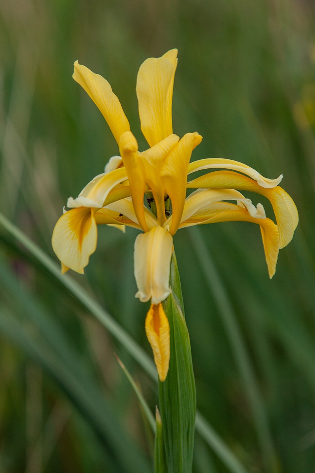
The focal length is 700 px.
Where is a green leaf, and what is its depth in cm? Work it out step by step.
Position in the image: (139, 397)
Endpoints: (116, 355), (155, 432)
Apparent span = sqrt((155 - 116)^2 + (432 - 355)^2) = 86 px
True span ≈ 2.9 cm
Depth = focal length * true span / apparent span = 700 * 2.9 / 86 = 23.6 cm
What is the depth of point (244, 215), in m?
0.220
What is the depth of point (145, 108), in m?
0.221
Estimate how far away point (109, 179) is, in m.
0.210
